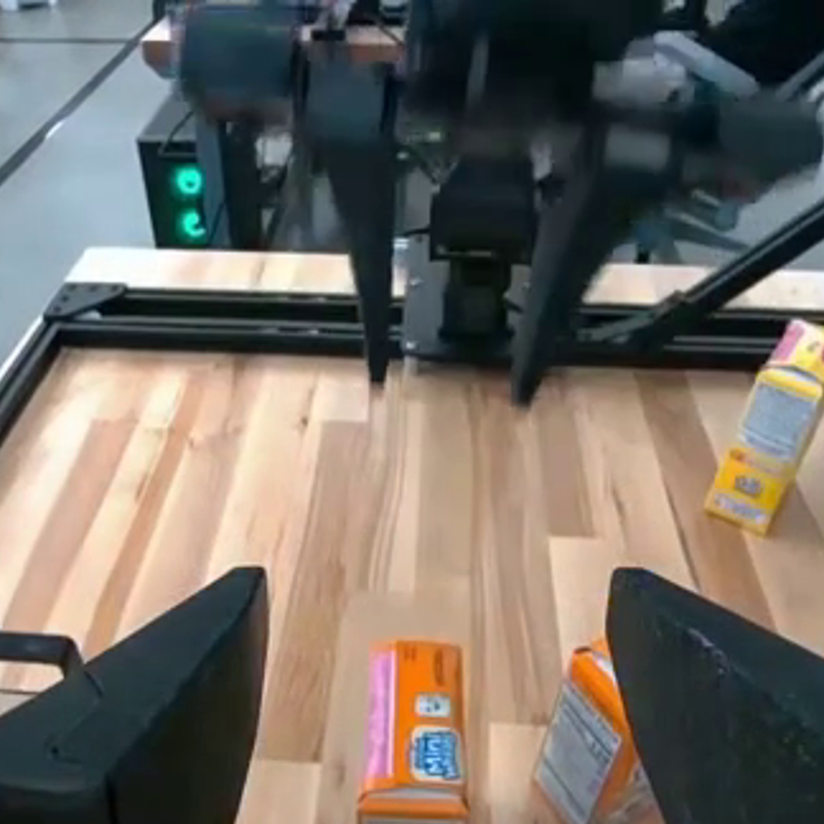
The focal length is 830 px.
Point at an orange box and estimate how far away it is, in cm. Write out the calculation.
Position in the image: (410, 799)
Edge pixels: (364, 778), (464, 778)
Span in pixels = 464 − 364 = 100 px
Real span ≈ 3.6 cm
Depth = focal length × real span ÷ span in pixels = 830 × 3.6 ÷ 100 = 29.9 cm
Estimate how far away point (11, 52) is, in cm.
461.4
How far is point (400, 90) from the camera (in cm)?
22.8
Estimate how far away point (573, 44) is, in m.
0.221
